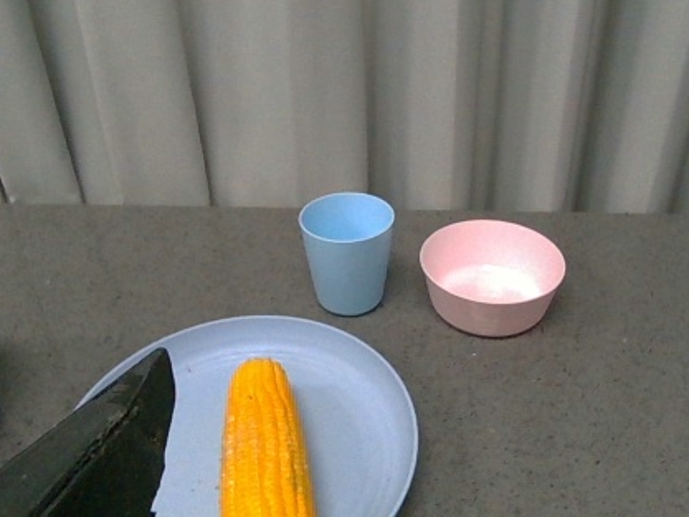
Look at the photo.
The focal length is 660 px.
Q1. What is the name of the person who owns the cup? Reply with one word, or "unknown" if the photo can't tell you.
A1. unknown

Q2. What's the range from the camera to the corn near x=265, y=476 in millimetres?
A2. About 369 millimeters

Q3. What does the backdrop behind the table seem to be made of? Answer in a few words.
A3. Draped fabric

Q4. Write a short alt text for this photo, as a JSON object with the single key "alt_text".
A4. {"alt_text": "A gray surface with a plate of corn, a cup and a bowl in front of a pale curtain, with a dark gripper at the left edge."}

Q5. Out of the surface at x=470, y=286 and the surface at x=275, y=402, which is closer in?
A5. The surface at x=275, y=402

